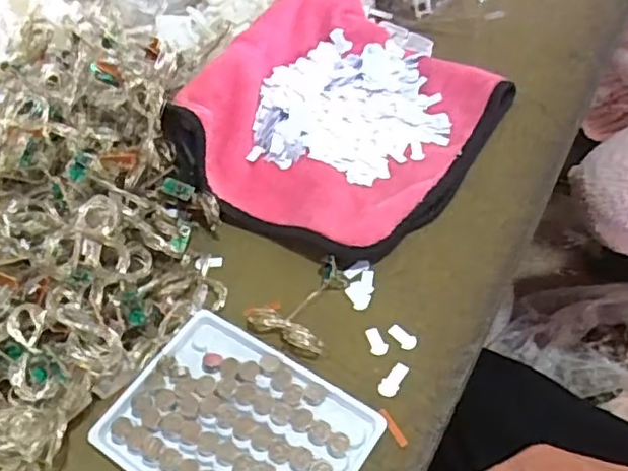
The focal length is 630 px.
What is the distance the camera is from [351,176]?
425 mm

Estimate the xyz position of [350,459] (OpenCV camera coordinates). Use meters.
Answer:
(0.018, 0.111, 0.314)

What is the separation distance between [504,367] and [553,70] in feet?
0.83

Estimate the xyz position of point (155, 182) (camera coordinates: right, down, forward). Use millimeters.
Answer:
(-104, -35, 416)

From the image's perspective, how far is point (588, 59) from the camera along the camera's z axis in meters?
0.49

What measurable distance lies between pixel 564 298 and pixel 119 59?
82.2 centimetres

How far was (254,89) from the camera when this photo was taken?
45.9cm

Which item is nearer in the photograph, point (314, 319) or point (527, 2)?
point (314, 319)

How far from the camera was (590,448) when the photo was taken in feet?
1.65

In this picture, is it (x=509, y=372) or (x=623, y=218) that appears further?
(x=623, y=218)

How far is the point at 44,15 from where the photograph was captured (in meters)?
0.46

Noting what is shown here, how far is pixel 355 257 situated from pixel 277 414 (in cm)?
10.6

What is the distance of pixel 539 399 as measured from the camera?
53.0 centimetres

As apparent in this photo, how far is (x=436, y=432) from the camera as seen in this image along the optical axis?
0.32m

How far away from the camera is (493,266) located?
0.38 meters

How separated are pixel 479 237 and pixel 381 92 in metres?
0.14

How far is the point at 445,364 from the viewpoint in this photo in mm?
344

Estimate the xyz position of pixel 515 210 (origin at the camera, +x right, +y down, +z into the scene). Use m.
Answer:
(0.129, -0.016, 0.404)

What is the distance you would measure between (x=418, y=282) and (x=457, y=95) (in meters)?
0.16

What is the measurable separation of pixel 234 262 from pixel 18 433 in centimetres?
16.0

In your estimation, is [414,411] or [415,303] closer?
[414,411]

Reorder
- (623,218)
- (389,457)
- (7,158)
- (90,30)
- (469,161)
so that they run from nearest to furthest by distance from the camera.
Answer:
1. (389,457)
2. (7,158)
3. (469,161)
4. (90,30)
5. (623,218)

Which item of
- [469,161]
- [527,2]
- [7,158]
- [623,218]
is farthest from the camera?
[623,218]
